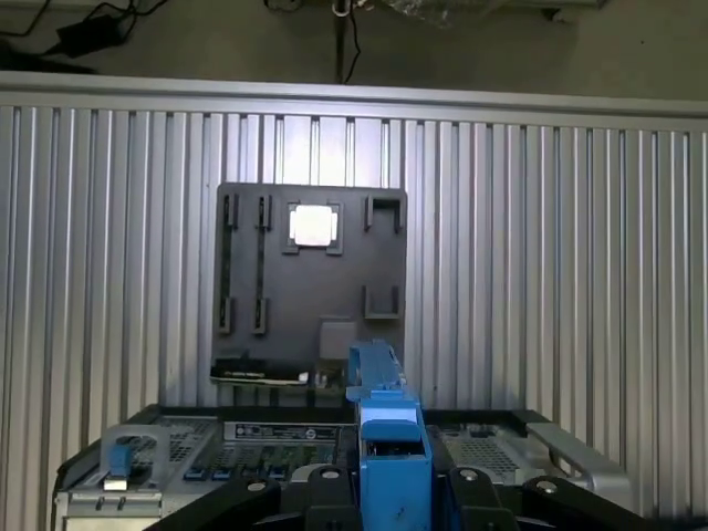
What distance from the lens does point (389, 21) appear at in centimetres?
135.4

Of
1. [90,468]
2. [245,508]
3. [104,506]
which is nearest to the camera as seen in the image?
[245,508]

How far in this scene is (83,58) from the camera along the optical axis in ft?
4.211

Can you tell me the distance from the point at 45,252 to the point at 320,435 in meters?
0.353

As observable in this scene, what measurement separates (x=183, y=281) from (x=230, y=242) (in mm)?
67

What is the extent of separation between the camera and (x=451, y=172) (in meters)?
0.496

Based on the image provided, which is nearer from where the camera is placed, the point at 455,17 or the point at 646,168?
the point at 646,168

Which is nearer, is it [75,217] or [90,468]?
[90,468]

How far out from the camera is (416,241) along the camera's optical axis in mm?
490

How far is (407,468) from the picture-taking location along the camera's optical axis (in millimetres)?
111

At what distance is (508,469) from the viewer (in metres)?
0.354

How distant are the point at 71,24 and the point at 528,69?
140.1 centimetres

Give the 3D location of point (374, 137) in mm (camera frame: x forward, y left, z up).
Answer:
(489, -24, 149)

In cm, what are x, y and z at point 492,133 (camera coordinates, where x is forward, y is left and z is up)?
(50.0, -16.1, 15.8)

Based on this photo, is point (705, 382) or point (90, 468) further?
point (705, 382)

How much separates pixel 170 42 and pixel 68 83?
1.000 meters

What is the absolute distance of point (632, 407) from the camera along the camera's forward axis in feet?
1.627

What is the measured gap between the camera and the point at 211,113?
47.8 cm

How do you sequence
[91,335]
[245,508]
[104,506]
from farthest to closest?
[91,335]
[104,506]
[245,508]

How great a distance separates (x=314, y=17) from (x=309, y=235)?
1162 millimetres

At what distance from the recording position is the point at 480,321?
488 mm

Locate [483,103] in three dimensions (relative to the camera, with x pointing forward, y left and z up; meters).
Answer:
(0.499, -0.151, 0.193)

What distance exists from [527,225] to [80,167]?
50.0 centimetres
